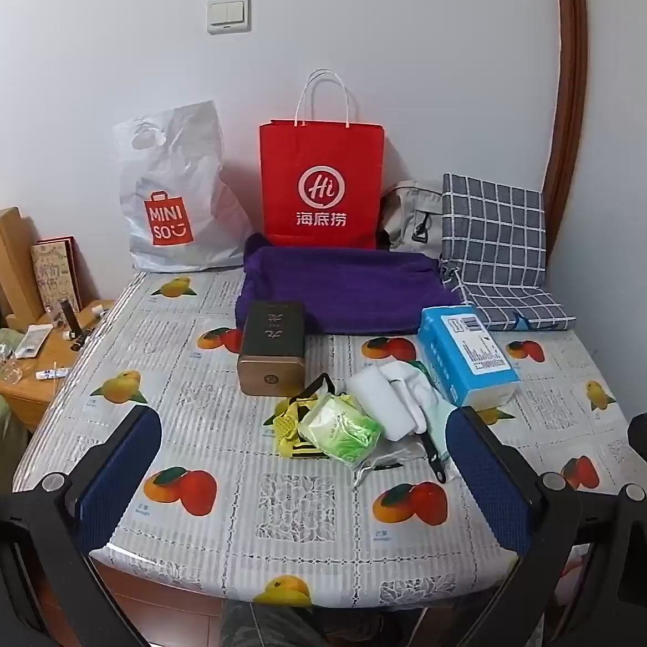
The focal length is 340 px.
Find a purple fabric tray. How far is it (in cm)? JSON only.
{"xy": [338, 287], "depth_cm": 61.6}
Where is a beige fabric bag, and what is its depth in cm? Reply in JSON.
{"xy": [410, 220], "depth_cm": 66.2}
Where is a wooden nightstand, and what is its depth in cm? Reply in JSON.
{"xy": [33, 370], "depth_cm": 63.2}
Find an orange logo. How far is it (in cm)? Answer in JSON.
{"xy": [169, 229], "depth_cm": 56.7}
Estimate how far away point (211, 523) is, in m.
0.29
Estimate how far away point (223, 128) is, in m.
0.64
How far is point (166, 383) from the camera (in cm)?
43.2
